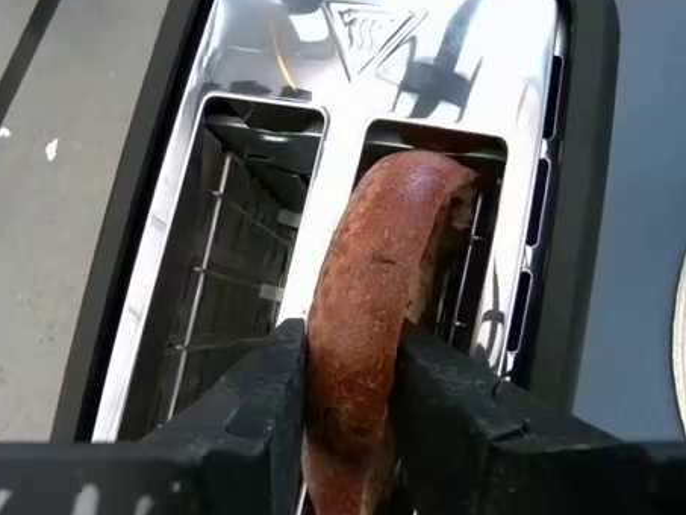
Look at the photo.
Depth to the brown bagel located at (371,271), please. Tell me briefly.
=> 8.9 centimetres or so.
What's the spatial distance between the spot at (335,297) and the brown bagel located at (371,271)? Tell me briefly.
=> About 0.8 centimetres.
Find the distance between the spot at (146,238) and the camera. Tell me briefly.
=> 13.2 centimetres from the camera.
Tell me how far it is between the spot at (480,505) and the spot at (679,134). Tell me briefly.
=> Looks like 29.4 centimetres.
